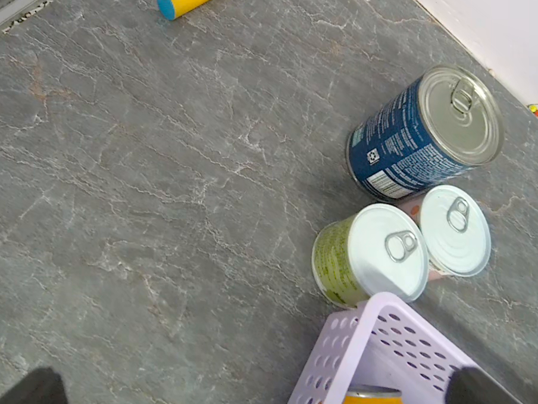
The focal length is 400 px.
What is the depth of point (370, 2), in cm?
50.2
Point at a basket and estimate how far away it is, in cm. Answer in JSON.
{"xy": [388, 336], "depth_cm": 32.8}
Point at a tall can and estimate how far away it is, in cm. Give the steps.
Pixel: (435, 132)
Endpoints: (404, 91), (441, 181)
Size in pixels = √((441 - 404)² + (181 - 91)²) = 97 px
Physical size ≈ 7.7 cm
Distance = focal length · physical size / size in pixels = 400 · 7.7 / 97 = 31.8 cm
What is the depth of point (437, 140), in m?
0.31
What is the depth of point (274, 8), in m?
0.45
